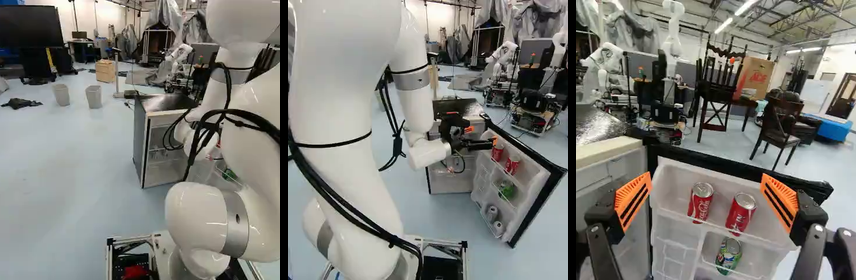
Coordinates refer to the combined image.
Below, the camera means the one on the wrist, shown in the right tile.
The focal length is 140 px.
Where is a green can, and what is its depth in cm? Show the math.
Position in the image: (729, 255)
Endpoints: (718, 253), (738, 260)
Apparent size = sqrt((738 - 718)^2 + (260 - 253)^2) = 21 px
Real size: about 6.2 cm
Distance from the camera = focal length * real size / apparent size = 140 * 6.2 / 21 = 41.3 cm
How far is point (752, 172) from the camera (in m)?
0.347
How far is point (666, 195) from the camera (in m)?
0.408
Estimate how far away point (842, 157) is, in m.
2.827
